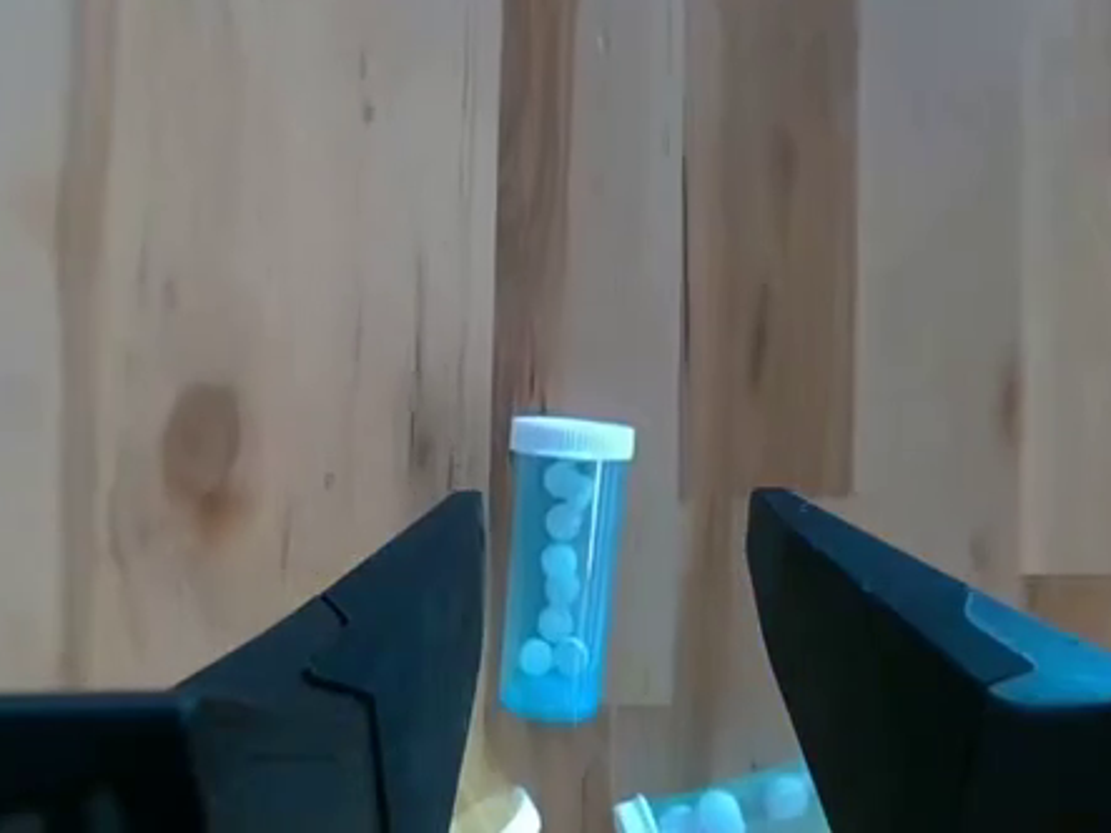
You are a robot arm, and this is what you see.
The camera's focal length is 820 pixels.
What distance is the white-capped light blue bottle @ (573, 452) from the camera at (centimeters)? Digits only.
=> 17.2
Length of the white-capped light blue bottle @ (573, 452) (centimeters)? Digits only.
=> 6.9
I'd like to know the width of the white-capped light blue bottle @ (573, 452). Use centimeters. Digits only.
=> 2.4
